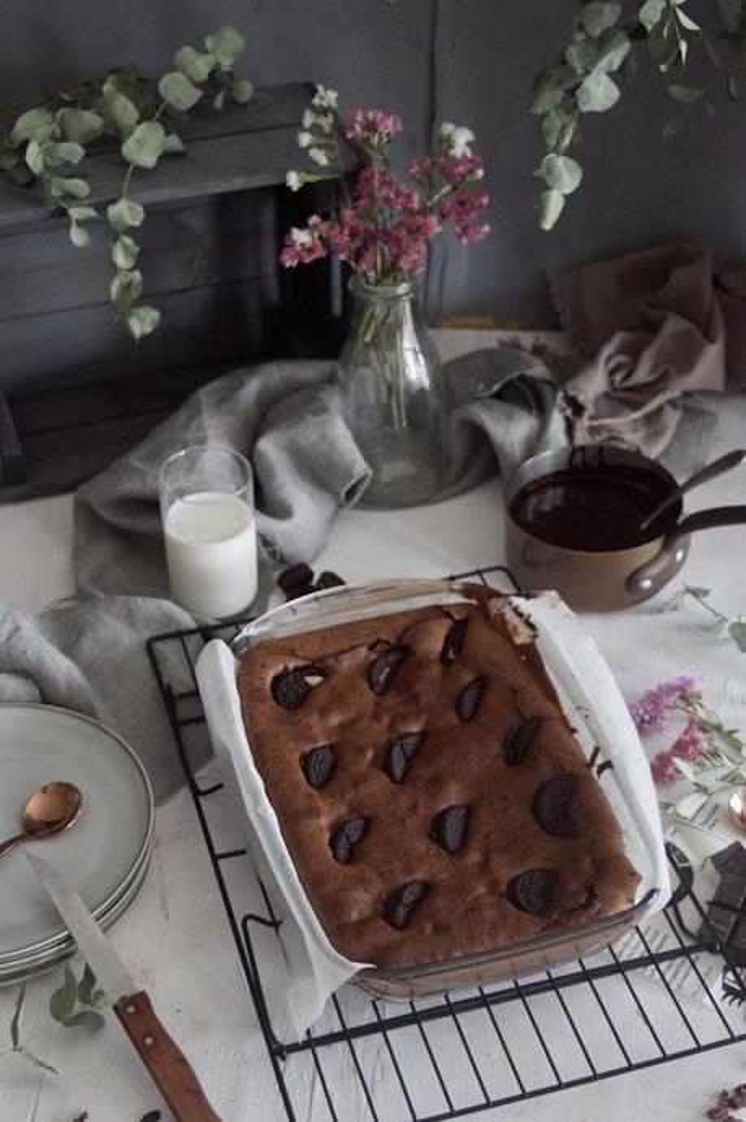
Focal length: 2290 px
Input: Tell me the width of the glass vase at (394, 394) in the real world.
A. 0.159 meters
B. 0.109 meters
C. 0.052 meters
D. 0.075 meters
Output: D. 0.075 meters
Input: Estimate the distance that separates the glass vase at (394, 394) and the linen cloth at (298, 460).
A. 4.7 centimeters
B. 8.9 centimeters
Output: B. 8.9 centimeters
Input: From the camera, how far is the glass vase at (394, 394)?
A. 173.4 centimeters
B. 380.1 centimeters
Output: A. 173.4 centimeters
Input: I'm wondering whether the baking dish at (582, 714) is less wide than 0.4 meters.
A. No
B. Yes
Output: B. Yes
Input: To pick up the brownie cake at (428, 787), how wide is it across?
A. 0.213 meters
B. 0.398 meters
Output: A. 0.213 meters
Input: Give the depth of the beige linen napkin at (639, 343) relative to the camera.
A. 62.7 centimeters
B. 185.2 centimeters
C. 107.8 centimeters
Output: B. 185.2 centimeters
